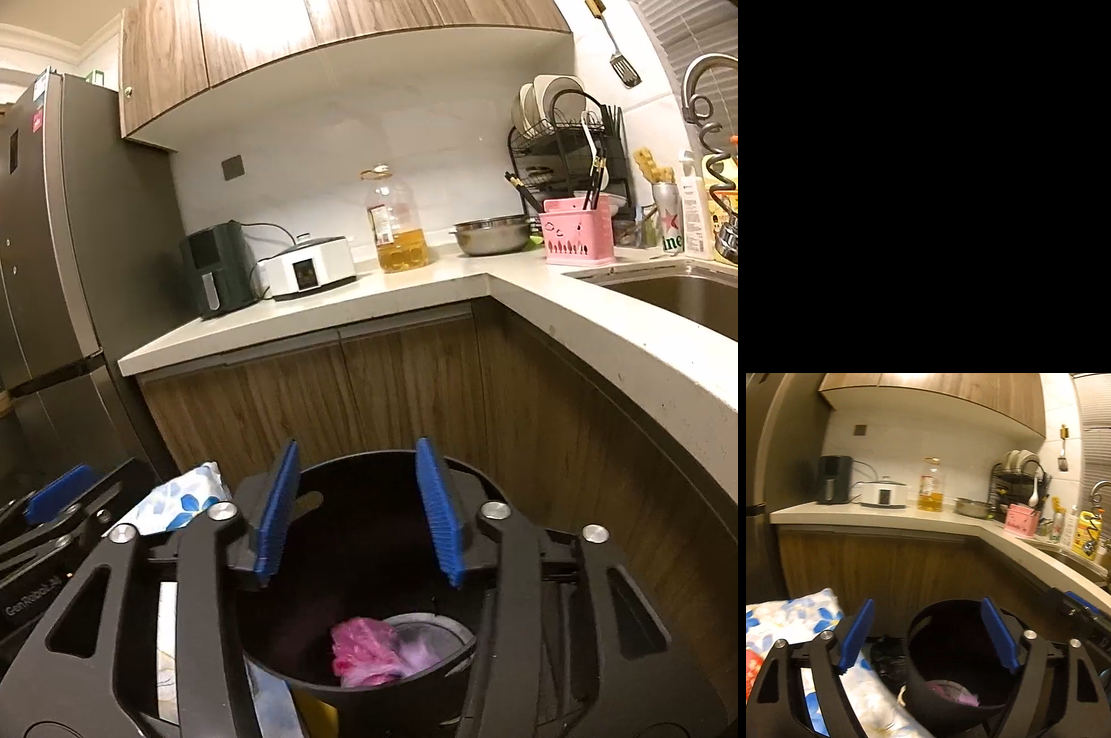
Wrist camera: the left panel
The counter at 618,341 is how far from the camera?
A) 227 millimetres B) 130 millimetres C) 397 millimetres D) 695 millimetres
A)

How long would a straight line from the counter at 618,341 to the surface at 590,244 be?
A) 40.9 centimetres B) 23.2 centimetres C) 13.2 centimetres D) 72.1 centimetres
A)

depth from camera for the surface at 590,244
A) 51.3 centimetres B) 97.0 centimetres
A)

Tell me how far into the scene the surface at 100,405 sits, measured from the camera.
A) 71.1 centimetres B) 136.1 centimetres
A)

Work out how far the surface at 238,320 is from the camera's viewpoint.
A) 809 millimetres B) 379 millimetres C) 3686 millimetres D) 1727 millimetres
A)

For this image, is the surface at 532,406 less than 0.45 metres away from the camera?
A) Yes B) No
B)

